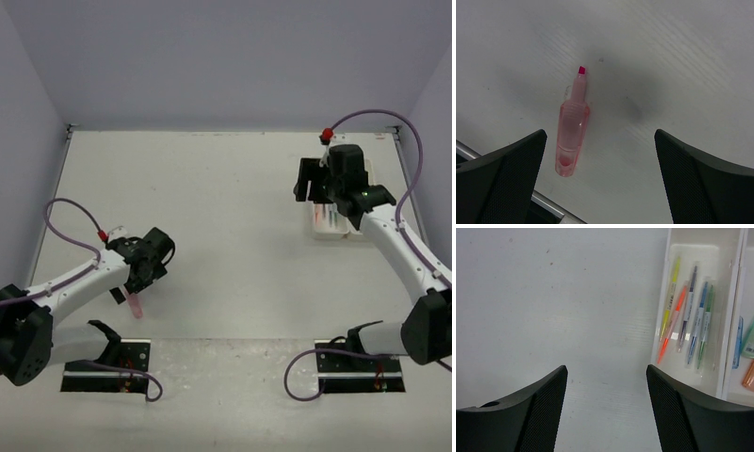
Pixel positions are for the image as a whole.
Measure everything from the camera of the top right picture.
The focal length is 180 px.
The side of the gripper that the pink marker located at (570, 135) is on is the left.
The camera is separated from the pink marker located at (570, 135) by 17.8 centimetres.
